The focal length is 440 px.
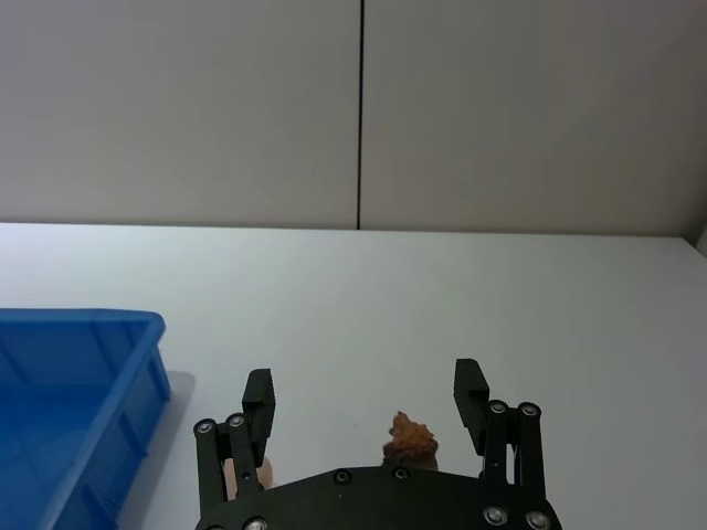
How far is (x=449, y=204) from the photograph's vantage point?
53.6 cm

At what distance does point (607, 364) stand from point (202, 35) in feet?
1.635

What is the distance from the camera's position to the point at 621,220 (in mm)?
532

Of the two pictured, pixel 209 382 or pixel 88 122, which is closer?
pixel 209 382

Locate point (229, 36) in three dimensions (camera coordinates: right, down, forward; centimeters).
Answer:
(-12.5, -23.4, 44.2)

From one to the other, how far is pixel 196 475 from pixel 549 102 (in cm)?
47.7

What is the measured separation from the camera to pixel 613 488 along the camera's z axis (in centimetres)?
28.6

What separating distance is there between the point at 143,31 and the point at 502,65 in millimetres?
370

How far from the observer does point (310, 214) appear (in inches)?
21.77

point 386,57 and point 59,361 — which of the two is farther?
point 386,57

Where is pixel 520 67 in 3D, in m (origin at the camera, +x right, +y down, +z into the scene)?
(0.173, -0.203, 0.443)

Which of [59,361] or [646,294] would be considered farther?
[646,294]

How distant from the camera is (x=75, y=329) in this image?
0.312 metres

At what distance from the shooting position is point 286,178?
1.726 feet

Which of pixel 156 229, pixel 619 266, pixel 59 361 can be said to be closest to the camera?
pixel 59 361

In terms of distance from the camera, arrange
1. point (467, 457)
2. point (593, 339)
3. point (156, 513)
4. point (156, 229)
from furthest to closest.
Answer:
point (156, 229) > point (593, 339) > point (467, 457) > point (156, 513)

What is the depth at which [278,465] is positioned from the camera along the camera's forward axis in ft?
0.980

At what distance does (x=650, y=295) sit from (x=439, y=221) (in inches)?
9.49

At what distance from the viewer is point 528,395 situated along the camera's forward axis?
348 millimetres

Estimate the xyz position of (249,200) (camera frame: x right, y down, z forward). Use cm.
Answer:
(-12.9, -8.2, 54.6)

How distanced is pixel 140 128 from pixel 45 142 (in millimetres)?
123

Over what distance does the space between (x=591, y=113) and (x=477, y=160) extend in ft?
0.412

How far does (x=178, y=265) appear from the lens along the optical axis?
1.591ft
